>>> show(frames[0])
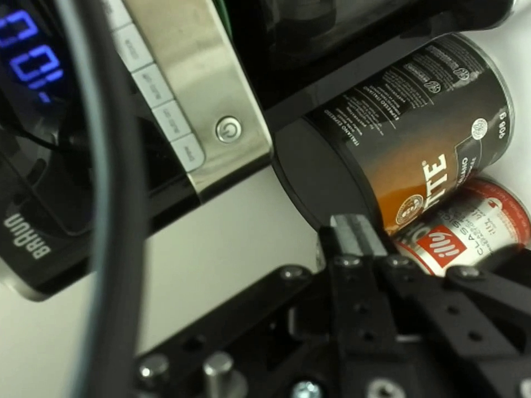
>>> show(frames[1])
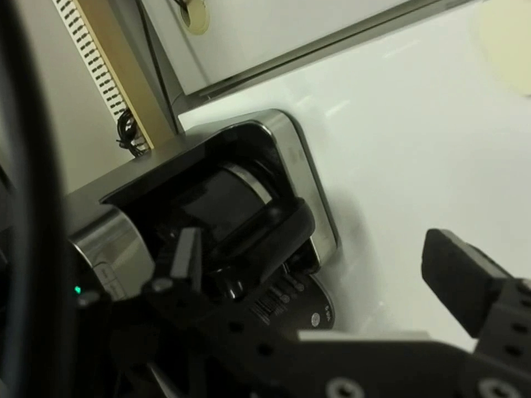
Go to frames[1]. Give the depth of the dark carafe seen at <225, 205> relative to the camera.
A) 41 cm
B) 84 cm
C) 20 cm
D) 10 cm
A
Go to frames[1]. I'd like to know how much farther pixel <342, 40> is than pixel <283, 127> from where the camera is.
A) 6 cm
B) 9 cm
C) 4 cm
B
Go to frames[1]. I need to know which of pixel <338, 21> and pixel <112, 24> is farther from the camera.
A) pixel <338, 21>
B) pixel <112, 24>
B
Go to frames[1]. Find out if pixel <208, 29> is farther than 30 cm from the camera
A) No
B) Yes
B
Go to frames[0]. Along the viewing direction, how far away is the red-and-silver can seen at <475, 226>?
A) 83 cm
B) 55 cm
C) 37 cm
C
